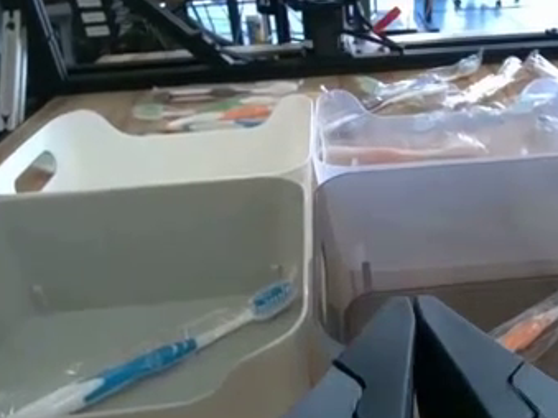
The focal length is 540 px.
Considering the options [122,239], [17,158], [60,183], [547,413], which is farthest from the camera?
[60,183]

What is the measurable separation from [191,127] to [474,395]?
1.825ft

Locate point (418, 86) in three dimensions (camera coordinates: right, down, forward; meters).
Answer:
(0.165, -0.144, 0.619)

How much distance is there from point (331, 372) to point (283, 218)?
0.798 ft

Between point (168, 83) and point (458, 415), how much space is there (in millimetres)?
723

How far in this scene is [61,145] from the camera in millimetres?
428

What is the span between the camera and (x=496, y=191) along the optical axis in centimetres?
30.1

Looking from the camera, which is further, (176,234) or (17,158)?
(17,158)

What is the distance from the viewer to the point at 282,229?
12.56 inches

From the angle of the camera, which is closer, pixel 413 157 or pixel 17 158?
pixel 17 158

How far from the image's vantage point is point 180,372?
0.980ft

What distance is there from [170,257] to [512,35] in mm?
624

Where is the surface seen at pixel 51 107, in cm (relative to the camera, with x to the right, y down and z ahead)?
(-27.5, -12.4, 72.4)

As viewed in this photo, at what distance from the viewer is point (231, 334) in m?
0.317

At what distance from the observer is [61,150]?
16.83 inches

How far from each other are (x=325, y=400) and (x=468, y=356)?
0.075 ft

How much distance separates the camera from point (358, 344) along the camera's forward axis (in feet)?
0.265

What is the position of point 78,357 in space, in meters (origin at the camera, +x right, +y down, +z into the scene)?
(-0.111, 0.085, 0.321)

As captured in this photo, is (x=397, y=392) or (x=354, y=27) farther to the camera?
(x=354, y=27)

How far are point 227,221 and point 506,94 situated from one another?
16.45 inches

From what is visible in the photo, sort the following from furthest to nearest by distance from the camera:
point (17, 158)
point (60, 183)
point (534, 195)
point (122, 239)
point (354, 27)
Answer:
point (354, 27)
point (60, 183)
point (17, 158)
point (122, 239)
point (534, 195)

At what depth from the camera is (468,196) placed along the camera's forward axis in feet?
0.995

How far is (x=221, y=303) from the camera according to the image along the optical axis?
342 millimetres
